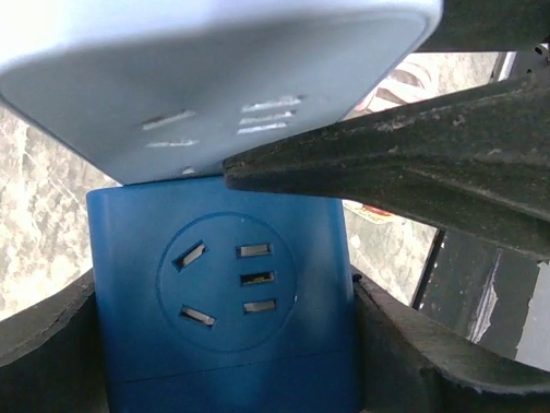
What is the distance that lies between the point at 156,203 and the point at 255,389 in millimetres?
47

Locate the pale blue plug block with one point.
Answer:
(203,48)

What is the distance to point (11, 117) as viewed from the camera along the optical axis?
13.30 inches

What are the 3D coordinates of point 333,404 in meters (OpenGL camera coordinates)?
(0.013, -0.045, -0.107)

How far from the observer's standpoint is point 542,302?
47.4 centimetres

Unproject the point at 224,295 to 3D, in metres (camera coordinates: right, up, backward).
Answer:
(-0.011, -0.020, -0.104)

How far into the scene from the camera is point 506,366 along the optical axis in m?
0.07

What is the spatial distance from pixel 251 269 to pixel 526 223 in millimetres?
61

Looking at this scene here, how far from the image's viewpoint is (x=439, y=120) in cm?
7.1

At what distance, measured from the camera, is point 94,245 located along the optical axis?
10.3 centimetres

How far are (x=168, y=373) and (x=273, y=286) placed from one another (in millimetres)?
30

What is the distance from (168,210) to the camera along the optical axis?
104mm

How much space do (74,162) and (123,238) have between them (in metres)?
0.28

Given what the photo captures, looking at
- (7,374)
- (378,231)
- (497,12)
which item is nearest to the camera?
(7,374)

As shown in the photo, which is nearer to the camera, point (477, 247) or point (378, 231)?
point (378, 231)

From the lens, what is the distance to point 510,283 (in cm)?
46.2

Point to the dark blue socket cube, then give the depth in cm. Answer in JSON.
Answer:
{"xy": [224, 311], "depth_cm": 10.4}

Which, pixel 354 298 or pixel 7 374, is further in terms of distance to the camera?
pixel 354 298

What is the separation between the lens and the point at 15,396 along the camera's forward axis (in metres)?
0.07
